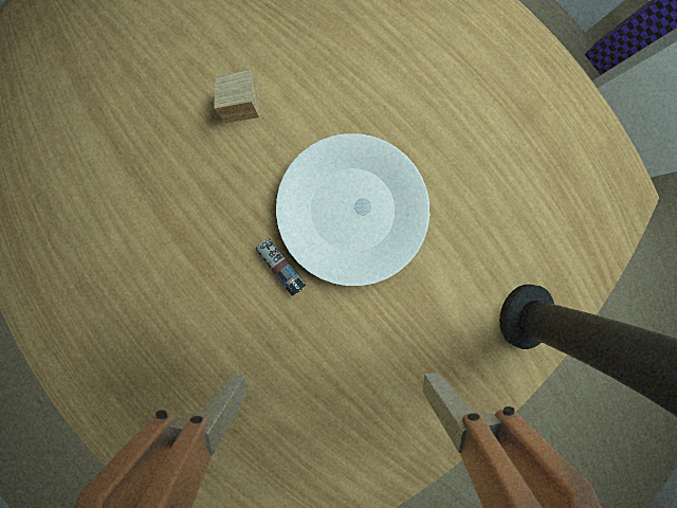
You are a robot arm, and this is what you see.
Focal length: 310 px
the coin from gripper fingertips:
255mm
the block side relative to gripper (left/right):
left
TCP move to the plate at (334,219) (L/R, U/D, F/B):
right 1mm, up 95mm, forward 228mm
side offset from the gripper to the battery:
left 60mm
